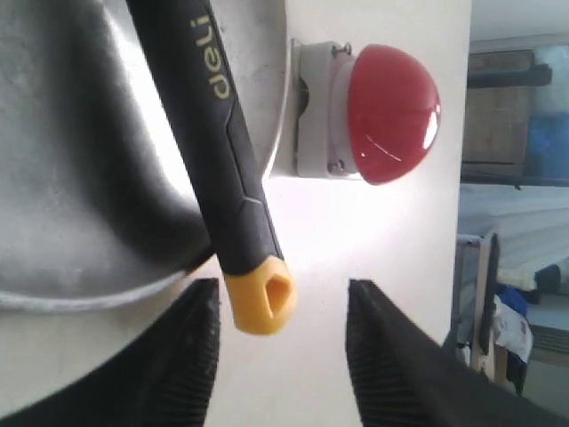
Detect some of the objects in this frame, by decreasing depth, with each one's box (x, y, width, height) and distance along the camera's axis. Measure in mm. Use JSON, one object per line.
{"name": "red push button", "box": [348, 45, 92, 139], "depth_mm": 255}
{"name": "metal pan", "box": [0, 0, 290, 311], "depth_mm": 155}

